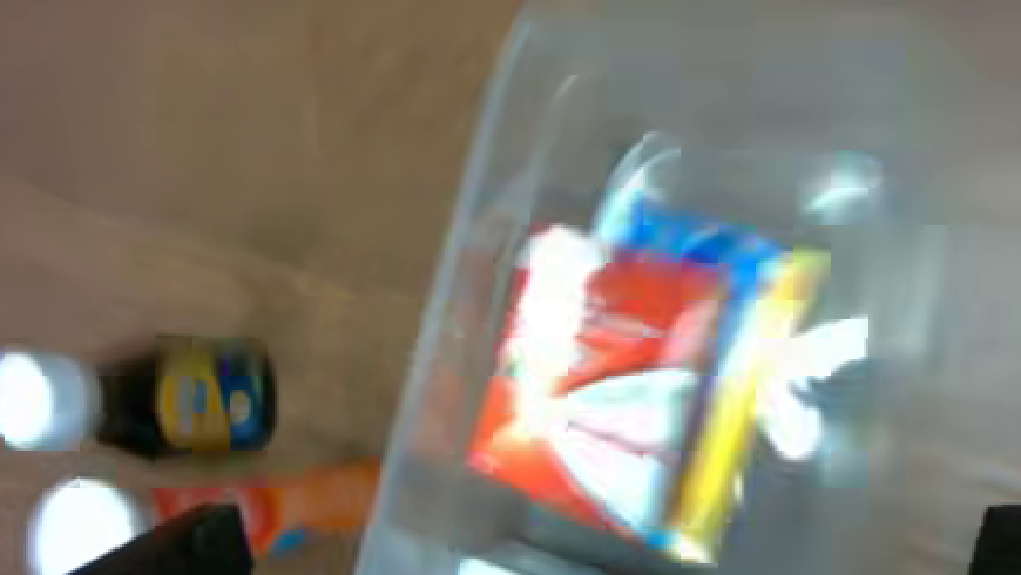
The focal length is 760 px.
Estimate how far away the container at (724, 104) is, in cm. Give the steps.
Actual size ≈ 20.6 cm
Opposite edges: (423, 328), (903, 385)
Size in the image = √((903 − 423)² + (385 − 328)²) = 483 px
Distance from the camera = focal length × actual size / size in the image = 760 × 20.6 / 483 = 32.4 cm
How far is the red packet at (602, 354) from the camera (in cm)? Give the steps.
Actual size ≈ 9.3 cm
Opposite edges: (561, 510), (630, 254)
Size in the image = √((630 − 561)² + (510 − 254)²) = 265 px
Distance from the camera = focal length × actual size / size in the image = 760 × 9.3 / 265 = 26.7 cm
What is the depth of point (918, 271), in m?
0.28
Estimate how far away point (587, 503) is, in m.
0.26
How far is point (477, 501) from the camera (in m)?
0.33
